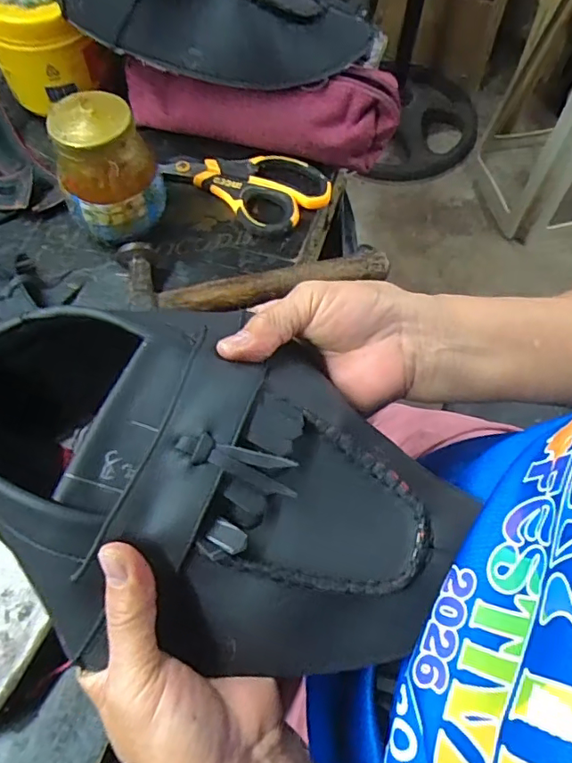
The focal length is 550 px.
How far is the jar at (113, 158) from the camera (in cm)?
39.8
